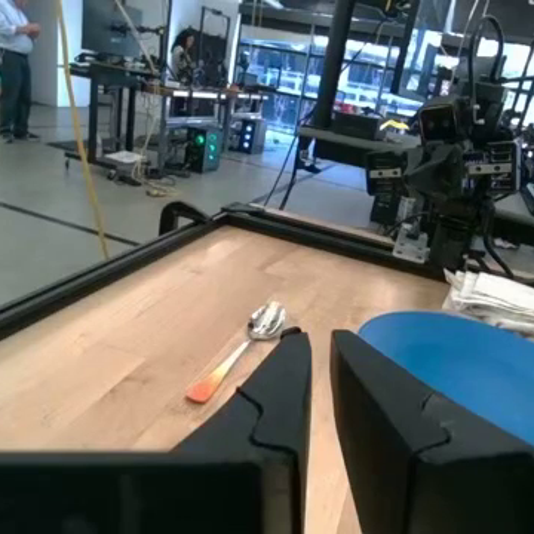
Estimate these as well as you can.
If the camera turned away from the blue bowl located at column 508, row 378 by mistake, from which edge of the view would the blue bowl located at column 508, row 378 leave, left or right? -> Right
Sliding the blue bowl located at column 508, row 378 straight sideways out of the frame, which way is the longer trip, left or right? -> Left
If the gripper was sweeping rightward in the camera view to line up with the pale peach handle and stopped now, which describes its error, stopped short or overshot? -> Overshot
